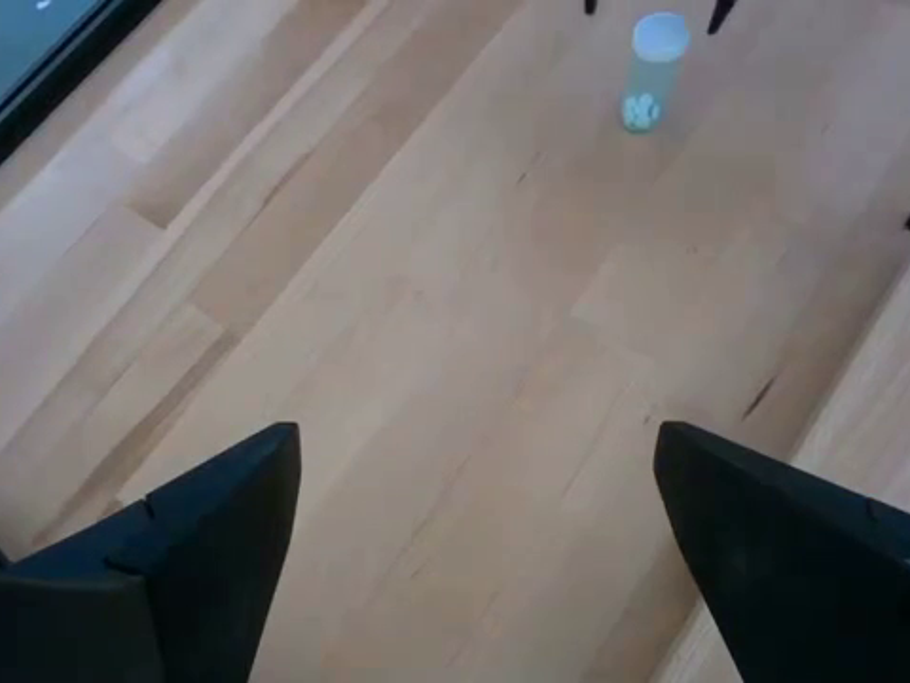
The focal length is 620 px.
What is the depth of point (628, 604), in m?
0.272
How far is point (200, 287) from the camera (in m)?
0.366
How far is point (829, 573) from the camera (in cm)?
6.5
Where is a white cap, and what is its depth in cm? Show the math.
Pixel: (662, 35)
Endpoints: (634, 36), (689, 36)
Size in the image = 689 - 634 = 55 px
True size ≈ 2.6 cm
Depth = focal length × true size / size in the image = 620 × 2.6 / 55 = 29.3 cm
